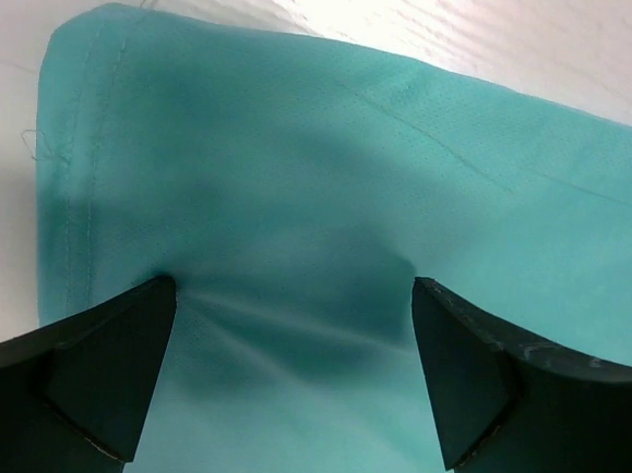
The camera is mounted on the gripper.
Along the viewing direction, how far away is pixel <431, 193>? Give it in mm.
The camera sees pixel <431, 193> at a depth of 150 millimetres.
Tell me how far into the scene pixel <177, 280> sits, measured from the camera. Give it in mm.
Pixel <177, 280> appears at a camera distance of 153 millimetres.
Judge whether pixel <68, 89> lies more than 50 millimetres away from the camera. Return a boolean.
true
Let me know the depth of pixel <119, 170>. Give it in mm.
The depth of pixel <119, 170> is 136 millimetres.
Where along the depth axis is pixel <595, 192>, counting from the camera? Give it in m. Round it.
Pixel <595, 192> appears at a camera distance of 0.16 metres.
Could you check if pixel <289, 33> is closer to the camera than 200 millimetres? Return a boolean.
true
